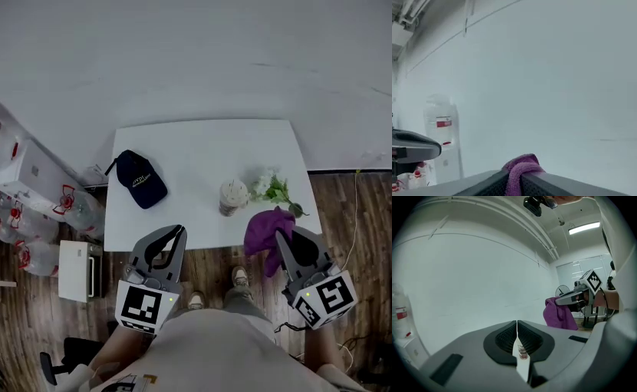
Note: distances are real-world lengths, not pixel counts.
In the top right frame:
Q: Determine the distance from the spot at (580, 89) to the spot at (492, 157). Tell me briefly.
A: The distance is about 32.4in.
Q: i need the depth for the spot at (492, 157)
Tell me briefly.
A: Close to 37.9in.
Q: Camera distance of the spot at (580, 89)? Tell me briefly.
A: It's roughly 26.1in from the lens.
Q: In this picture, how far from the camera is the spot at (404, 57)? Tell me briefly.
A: 118.0in.
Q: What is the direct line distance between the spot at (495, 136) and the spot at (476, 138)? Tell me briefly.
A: About 8.9in, straight-line.
